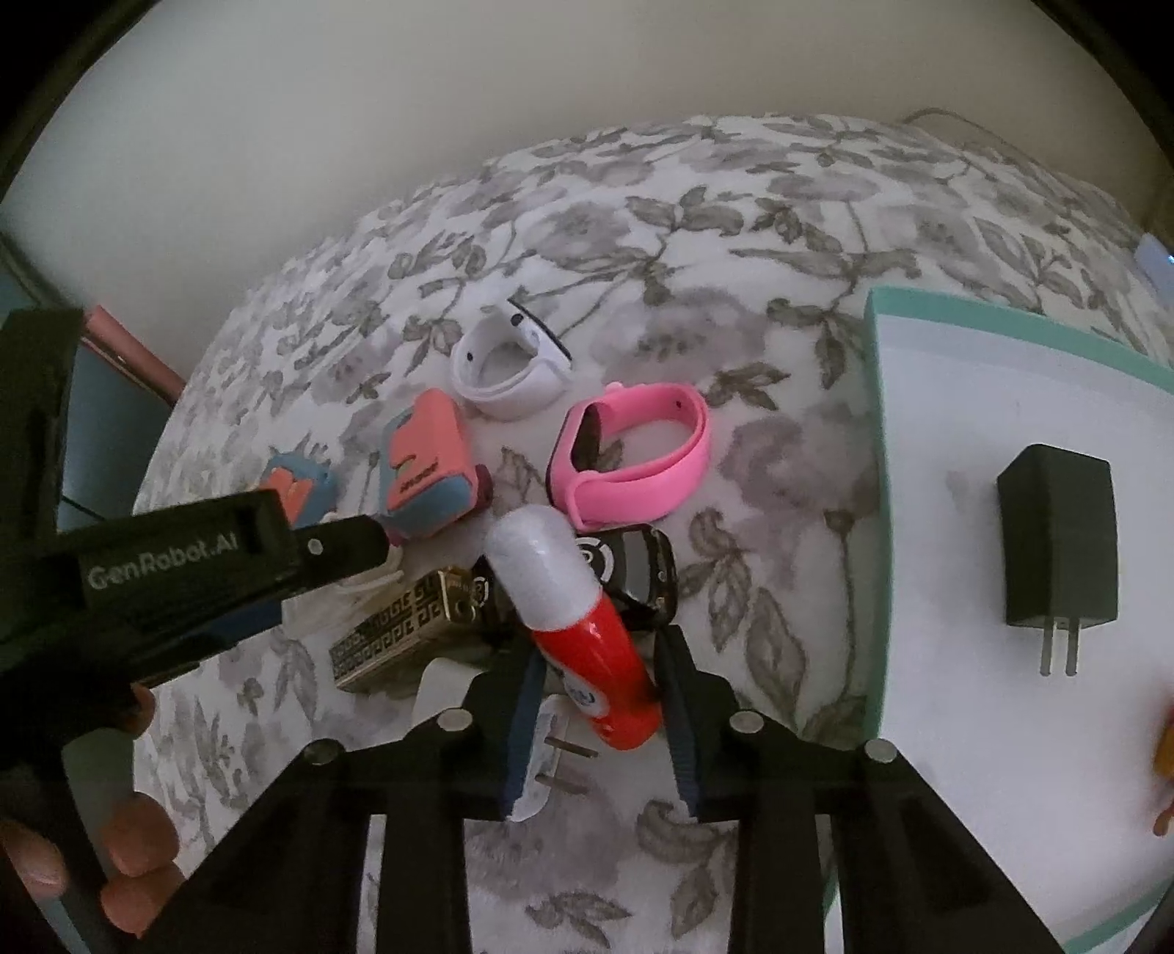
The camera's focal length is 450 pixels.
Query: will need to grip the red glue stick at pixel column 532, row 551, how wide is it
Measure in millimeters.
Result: 19 millimeters.
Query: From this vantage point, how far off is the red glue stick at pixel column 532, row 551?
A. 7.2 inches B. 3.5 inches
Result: B
